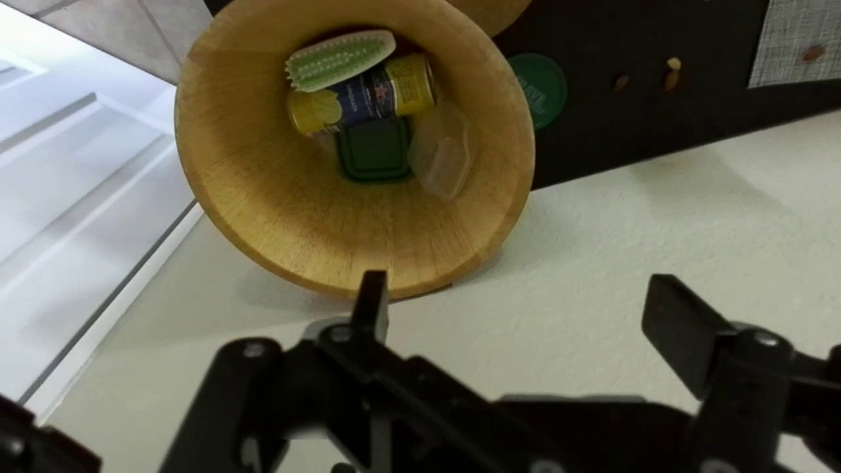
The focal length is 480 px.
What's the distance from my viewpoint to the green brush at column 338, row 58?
Roughly 17 inches.
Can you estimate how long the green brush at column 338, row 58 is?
Roughly 4 inches.
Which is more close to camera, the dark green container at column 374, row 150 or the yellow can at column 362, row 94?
The yellow can.
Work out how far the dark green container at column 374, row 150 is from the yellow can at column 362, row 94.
Roughly 4 inches.
